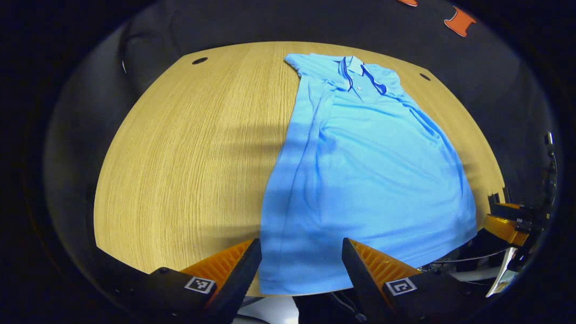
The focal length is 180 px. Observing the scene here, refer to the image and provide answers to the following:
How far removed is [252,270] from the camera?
11.1cm

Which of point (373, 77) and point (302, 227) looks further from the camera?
point (373, 77)

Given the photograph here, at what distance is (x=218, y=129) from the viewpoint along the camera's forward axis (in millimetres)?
276

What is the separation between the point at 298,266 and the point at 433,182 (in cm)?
26.6

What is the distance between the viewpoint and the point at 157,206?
0.204 metres

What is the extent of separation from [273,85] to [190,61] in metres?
0.428

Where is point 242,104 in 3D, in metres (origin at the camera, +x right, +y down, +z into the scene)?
(-0.090, -0.125, 0.307)

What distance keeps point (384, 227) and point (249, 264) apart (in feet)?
0.580

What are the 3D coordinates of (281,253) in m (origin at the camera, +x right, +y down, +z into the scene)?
(-0.010, 0.121, 0.174)

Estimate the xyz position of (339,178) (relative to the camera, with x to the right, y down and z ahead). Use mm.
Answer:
(69, 25, 221)

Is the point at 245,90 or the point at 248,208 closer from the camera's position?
the point at 248,208

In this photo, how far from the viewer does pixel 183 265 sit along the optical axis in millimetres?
162

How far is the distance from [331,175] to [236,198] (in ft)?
0.434

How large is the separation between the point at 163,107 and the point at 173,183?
24.8 centimetres

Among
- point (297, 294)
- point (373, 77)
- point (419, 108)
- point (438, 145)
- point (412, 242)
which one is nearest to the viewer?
point (297, 294)

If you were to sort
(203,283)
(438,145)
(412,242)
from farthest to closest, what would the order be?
(438,145)
(412,242)
(203,283)

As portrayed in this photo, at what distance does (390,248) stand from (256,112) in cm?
32.5

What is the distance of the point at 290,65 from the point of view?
0.395m

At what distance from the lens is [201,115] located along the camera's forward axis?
296 millimetres

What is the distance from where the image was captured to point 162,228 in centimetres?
18.7

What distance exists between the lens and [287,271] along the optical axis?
0.531 feet

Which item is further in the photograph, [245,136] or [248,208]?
[245,136]

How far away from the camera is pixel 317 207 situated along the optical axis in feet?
0.664
